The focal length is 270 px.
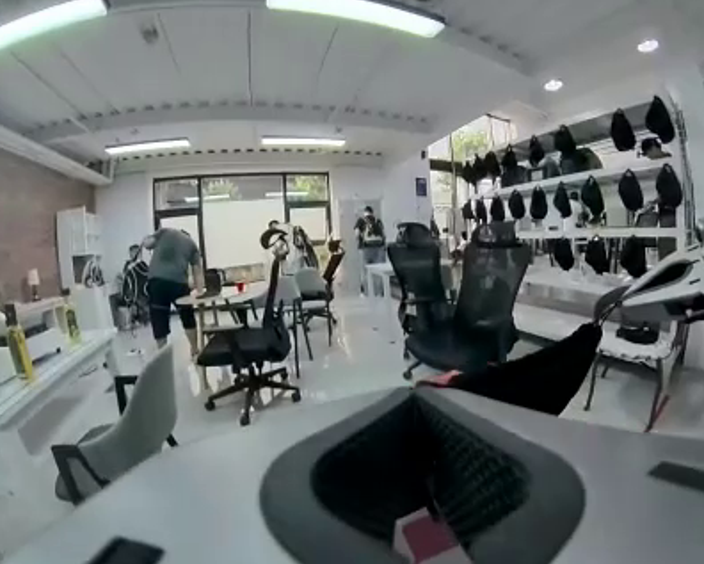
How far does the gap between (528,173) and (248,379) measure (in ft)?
9.297

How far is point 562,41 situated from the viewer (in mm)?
1409

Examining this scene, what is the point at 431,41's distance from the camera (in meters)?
1.819

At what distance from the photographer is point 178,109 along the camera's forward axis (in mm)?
2695

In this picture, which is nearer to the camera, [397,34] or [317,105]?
[397,34]

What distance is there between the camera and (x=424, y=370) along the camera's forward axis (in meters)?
2.000

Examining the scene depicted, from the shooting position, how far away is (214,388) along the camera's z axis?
2.062 metres

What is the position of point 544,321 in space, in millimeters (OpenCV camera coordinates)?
(1788, 409, 2100)

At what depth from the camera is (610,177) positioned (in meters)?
1.165

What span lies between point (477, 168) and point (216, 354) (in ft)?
8.732

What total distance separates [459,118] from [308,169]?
2670mm

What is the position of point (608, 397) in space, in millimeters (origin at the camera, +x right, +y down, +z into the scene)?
(1526, 773, 1123)

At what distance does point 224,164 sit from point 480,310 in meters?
4.565

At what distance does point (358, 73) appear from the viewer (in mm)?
2415

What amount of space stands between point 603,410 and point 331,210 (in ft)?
14.914

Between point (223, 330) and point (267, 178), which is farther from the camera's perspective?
point (267, 178)

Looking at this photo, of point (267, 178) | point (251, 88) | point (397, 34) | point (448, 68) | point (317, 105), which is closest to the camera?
point (397, 34)

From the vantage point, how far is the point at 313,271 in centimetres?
299.7

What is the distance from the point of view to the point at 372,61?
219.0 cm

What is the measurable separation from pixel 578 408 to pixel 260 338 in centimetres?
206.9

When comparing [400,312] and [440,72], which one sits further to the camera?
[440,72]

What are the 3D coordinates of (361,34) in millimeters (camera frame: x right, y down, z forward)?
(-15, -2143, 1794)

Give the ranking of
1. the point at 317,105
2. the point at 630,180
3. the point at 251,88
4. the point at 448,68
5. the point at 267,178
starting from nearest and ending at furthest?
the point at 630,180
the point at 448,68
the point at 251,88
the point at 317,105
the point at 267,178
